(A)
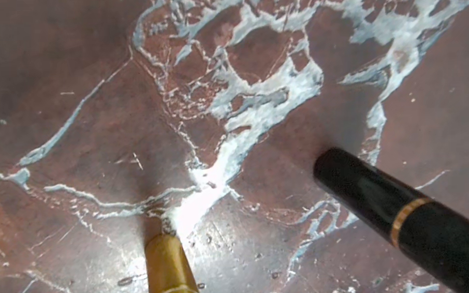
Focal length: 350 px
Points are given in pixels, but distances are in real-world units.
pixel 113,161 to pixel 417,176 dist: 5.9 in
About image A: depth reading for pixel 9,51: 4.4 in
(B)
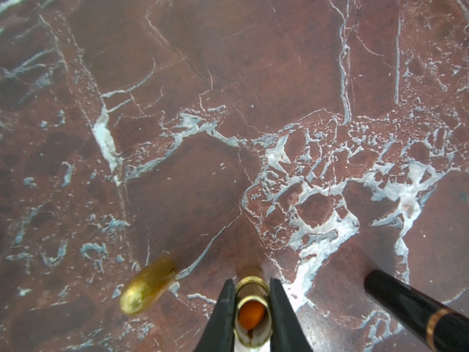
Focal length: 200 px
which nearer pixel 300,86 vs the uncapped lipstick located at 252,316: the uncapped lipstick located at 252,316
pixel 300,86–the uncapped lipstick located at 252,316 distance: 5.5 in
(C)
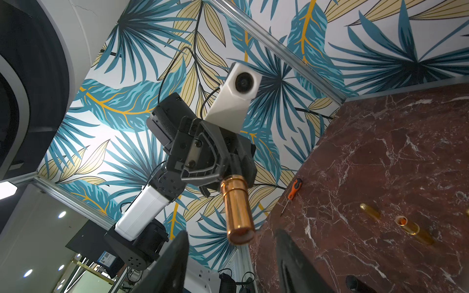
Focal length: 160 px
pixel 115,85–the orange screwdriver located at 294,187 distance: 32.1 in
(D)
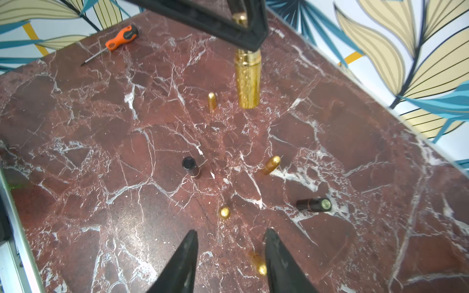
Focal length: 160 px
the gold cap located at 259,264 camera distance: 8.5 in
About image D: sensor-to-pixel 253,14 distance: 3.7 in
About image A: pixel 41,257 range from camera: 5.5 in
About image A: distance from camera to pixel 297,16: 5.9 in
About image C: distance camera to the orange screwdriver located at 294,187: 24.9 in
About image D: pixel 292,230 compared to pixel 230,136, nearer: pixel 292,230
